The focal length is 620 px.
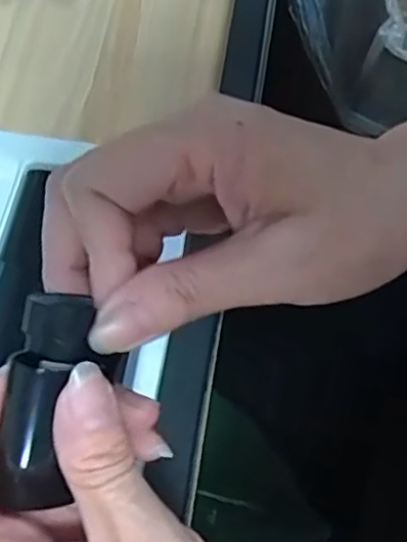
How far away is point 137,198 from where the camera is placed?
7.37 inches

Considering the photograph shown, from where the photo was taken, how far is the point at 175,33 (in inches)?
16.43

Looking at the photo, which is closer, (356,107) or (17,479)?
(17,479)

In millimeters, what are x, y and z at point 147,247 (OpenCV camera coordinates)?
(-21, -8, 232)

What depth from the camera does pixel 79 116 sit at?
1.314 ft

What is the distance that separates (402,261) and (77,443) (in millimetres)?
117

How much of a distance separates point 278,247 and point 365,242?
0.029 meters

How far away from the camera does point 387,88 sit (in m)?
0.528

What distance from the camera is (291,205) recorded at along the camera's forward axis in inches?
7.23

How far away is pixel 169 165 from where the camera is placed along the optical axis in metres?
0.182

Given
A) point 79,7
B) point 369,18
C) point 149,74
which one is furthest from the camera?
point 369,18

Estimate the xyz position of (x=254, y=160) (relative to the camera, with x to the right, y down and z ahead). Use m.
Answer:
(0.015, -0.032, 0.180)

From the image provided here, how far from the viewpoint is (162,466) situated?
0.972ft

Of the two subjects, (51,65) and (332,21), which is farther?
(332,21)

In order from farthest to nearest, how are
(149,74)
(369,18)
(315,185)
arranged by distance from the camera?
(369,18)
(149,74)
(315,185)

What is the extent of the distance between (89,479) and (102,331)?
0.140 ft

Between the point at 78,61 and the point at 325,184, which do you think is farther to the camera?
the point at 78,61

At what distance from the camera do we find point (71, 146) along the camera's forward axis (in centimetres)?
36.1

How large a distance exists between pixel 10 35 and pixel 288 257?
0.331 m

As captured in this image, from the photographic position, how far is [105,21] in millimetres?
427

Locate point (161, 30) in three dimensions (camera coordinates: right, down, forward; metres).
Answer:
(-0.028, -0.161, 0.421)

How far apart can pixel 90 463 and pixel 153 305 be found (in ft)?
0.163

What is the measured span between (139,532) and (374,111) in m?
0.486
